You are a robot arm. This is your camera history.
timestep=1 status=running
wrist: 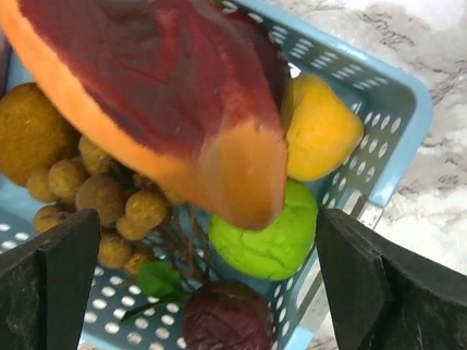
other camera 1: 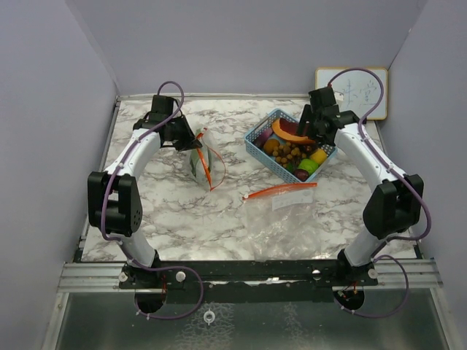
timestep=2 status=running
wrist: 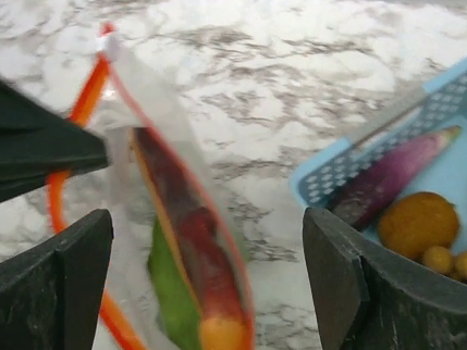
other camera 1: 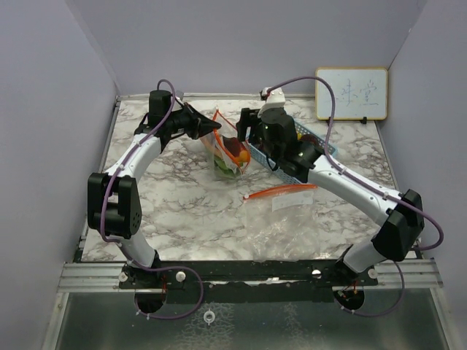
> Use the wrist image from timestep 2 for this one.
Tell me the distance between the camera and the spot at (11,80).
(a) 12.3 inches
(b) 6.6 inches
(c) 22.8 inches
(c) 22.8 inches
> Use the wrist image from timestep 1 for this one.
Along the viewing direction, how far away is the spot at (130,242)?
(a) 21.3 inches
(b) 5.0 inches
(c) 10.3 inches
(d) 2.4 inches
(c) 10.3 inches
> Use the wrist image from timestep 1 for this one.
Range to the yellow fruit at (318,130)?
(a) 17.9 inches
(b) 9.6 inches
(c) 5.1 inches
(b) 9.6 inches
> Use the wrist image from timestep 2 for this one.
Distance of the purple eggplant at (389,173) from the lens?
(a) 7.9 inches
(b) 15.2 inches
(b) 15.2 inches
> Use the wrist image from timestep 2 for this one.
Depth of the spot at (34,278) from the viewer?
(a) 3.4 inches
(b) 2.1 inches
(a) 3.4 inches
